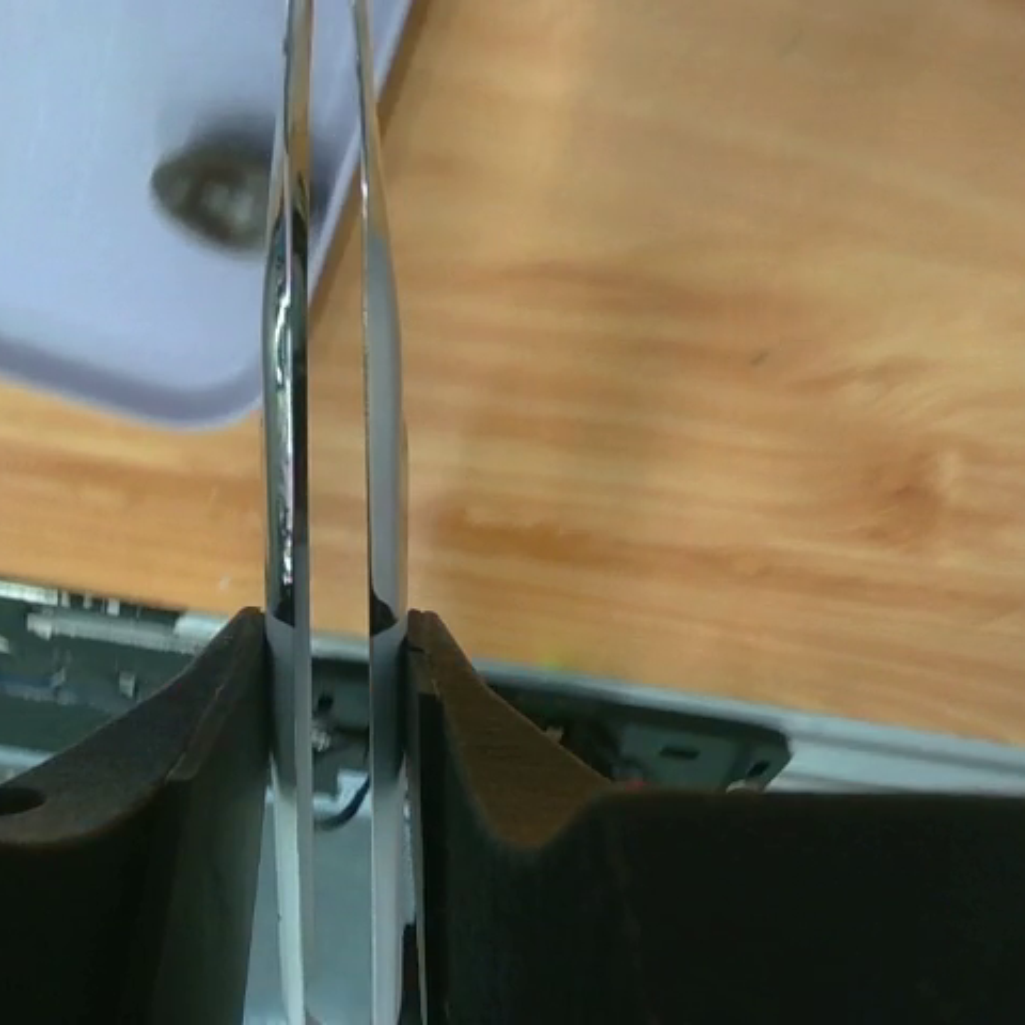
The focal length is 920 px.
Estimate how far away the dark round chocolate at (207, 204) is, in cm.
20.3
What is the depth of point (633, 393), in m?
0.261
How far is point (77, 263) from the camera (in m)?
0.242
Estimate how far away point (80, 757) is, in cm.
8.6
